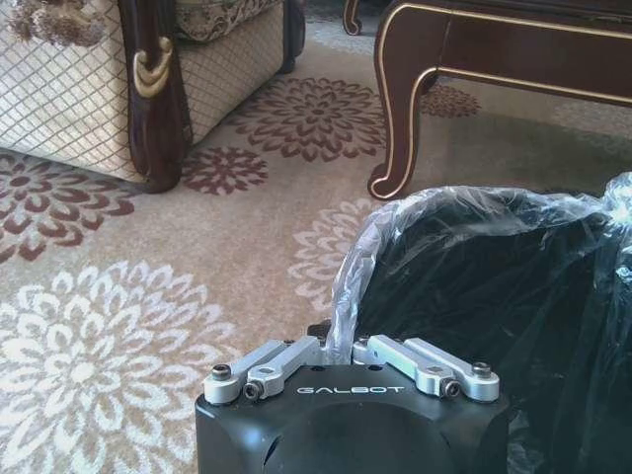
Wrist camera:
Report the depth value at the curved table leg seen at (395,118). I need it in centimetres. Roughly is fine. 79 centimetres.
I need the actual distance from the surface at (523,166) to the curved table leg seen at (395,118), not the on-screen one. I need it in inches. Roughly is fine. 20 inches.
